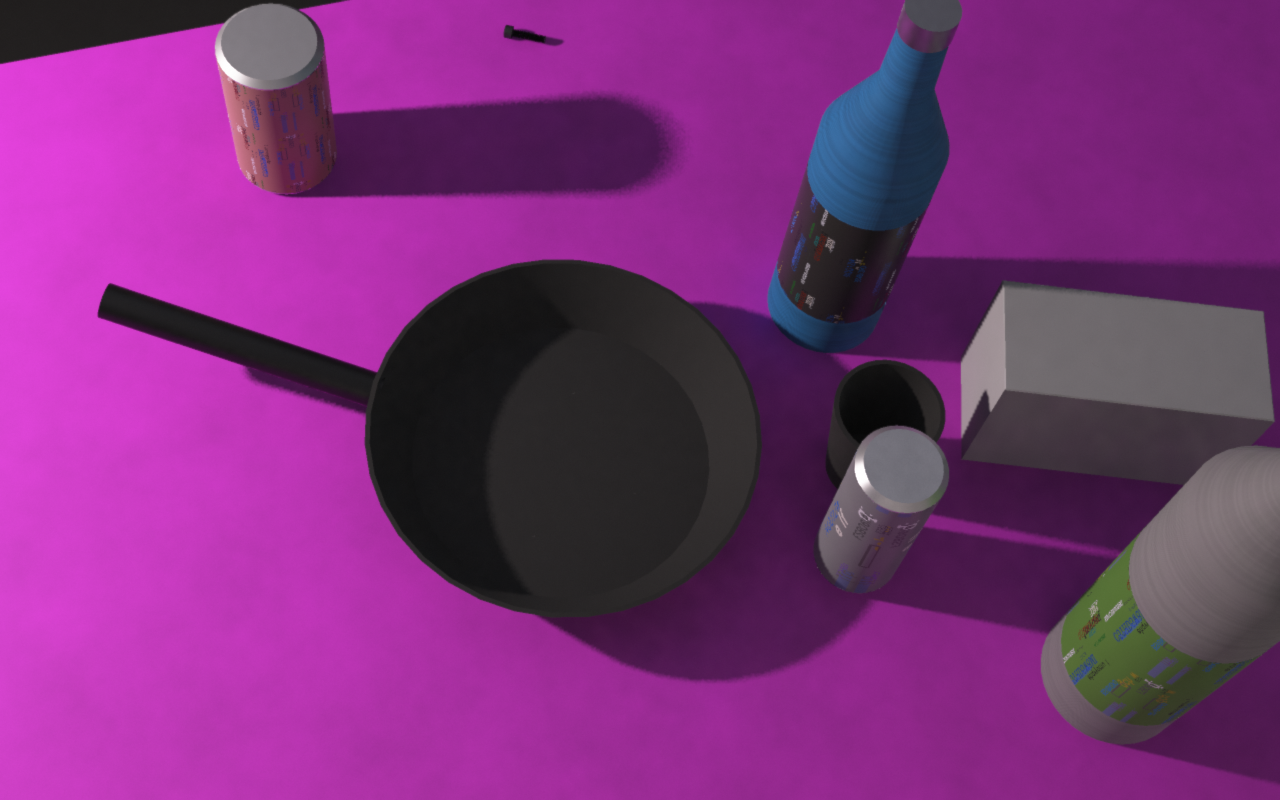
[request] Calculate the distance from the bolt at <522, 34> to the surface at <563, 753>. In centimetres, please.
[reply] 52
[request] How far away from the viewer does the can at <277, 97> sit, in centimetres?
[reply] 104
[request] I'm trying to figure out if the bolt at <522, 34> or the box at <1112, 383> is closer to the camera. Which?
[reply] box
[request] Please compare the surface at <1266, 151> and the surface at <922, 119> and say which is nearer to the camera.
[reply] surface at <922, 119>
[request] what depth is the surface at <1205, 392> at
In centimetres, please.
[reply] 102
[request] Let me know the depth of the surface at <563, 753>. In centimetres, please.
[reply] 98
